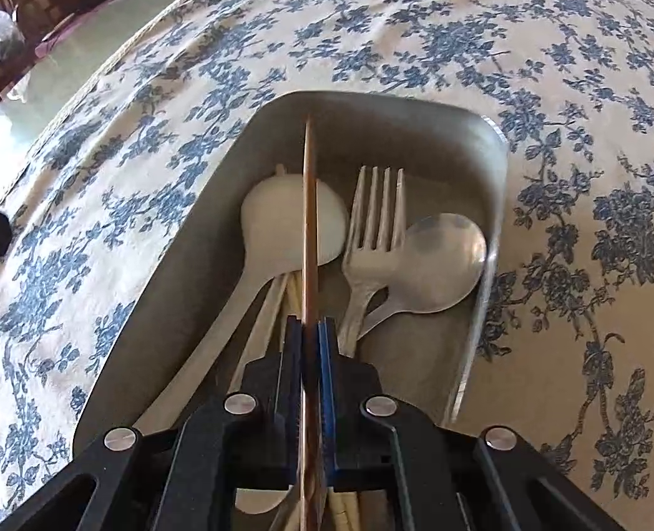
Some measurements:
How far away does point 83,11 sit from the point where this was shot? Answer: 108.3 centimetres
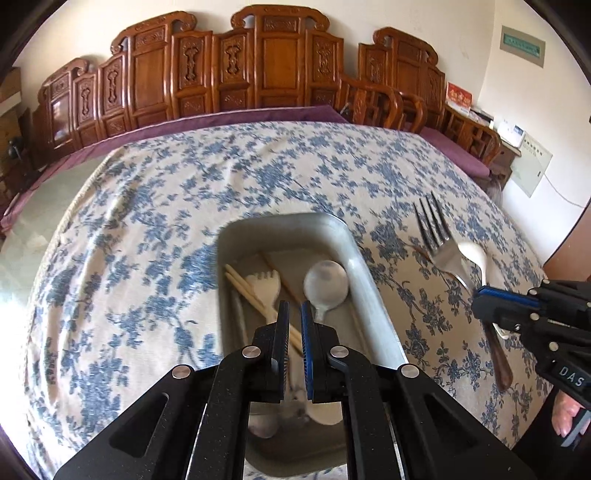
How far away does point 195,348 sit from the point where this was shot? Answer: 17.8 centimetres
